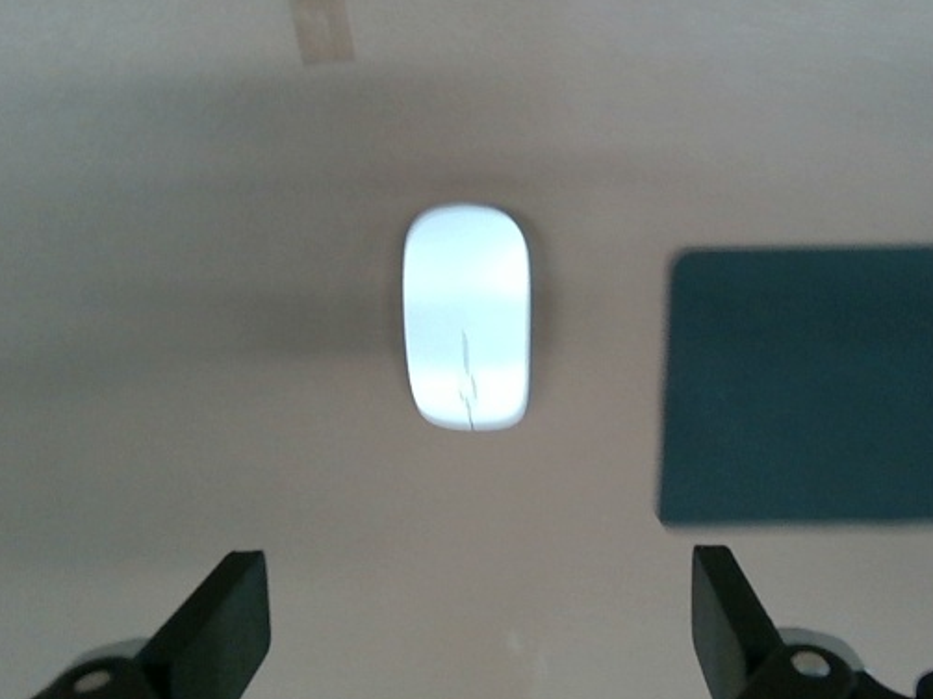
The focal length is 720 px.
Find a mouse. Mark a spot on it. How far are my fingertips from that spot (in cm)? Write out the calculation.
Where the fingertips would meet: pixel (483, 561), depth ≈ 16.4 cm
Mouse: pixel (470, 317), depth ≈ 34.2 cm
Forward = object depth − fingertip depth = 34.2 − 16.4 = 17.8 cm
Right of the fingertips ≈ -1.7 cm
Down from the fingertips ≈ -4.9 cm
Total distance = √(forward² + right² + down²) = √(17.8² + (-1.7)² + (-4.9)²) = 18.5 cm
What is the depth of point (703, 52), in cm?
31.2
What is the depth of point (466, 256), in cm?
33.5
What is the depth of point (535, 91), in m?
0.32
